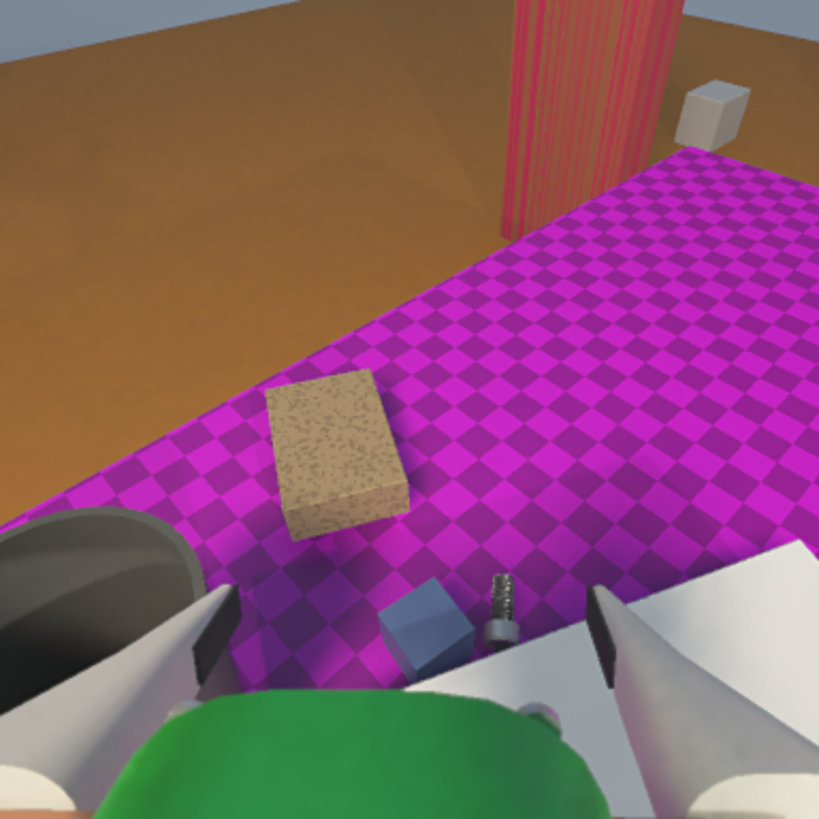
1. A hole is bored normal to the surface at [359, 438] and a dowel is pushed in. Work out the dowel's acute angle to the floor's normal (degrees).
about 0 deg
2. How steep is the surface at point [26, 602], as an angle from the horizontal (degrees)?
about 83 deg
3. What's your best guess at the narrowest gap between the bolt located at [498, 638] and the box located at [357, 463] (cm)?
about 5.6 cm
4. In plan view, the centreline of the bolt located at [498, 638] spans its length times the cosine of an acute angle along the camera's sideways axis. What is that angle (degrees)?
about 83 deg
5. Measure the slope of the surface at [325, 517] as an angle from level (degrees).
about 90 deg
